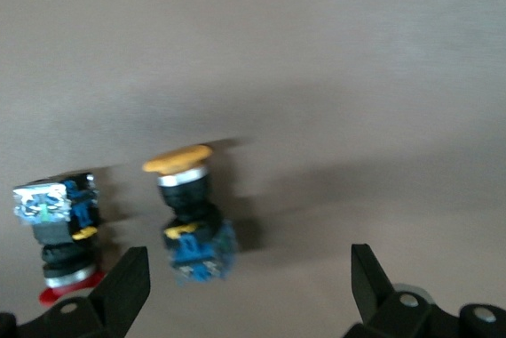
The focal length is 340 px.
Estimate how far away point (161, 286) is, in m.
0.24
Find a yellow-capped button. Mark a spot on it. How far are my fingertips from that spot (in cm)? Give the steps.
Where the fingertips would meet: at (250, 251), depth ≈ 16.4 cm
Yellow-capped button: at (178, 160), depth ≈ 19.4 cm
Forward = object depth - fingertip depth = 19.4 - 16.4 = 3.0 cm
Right of the fingertips ≈ -4.2 cm
Down from the fingertips ≈ -4.0 cm
Total distance = √(forward² + right² + down²) = √(3.0² + (-4.2)² + (-4.0)²) = 6.5 cm
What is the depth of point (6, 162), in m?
0.24
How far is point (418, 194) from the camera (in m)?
0.20
